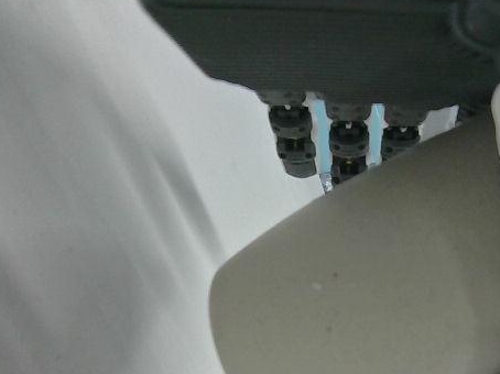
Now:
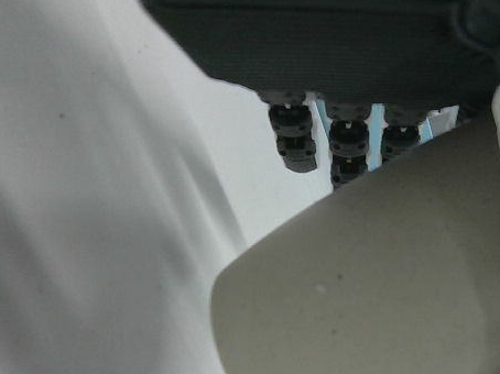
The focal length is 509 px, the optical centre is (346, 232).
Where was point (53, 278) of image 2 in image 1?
out of view
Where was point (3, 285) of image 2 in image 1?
out of view
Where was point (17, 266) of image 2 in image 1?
out of view
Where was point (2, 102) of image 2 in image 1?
out of view
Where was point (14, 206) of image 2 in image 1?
out of view
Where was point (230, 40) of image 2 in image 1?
on the gripper
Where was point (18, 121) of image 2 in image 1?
out of view
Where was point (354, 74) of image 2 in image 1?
on the gripper
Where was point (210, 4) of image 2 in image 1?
on the gripper
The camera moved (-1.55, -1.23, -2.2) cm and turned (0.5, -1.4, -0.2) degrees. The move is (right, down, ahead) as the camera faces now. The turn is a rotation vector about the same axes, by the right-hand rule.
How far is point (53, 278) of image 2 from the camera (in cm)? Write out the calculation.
Same point in image 1: out of view, so can't triangulate
Estimated depth ≈ 15.0 cm
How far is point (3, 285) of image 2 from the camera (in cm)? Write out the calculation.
Same point in image 1: out of view, so can't triangulate
Estimated depth ≈ 13.3 cm
